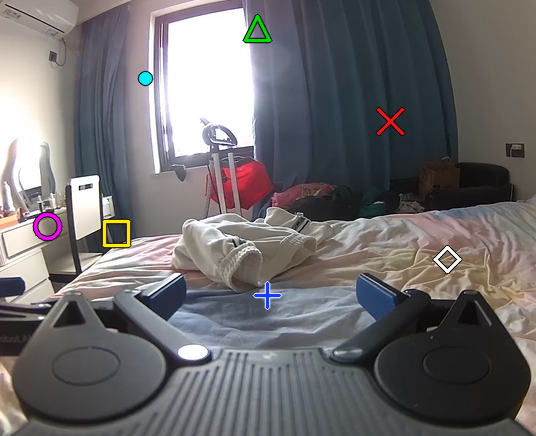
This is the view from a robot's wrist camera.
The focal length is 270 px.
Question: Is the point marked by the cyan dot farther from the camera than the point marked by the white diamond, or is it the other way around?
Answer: the point marked by the cyan dot

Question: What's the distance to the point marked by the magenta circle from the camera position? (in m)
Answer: about 1.12 m

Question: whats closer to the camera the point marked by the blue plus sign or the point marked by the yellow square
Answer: the point marked by the blue plus sign

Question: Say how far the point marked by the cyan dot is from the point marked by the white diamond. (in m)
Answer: about 2.25 m

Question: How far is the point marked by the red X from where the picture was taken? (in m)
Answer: about 1.66 m

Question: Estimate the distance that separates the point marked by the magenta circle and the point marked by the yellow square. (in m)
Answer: about 0.78 m

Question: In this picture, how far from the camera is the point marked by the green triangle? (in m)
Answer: about 1.57 m

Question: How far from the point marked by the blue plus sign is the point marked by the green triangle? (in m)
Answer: about 1.87 m

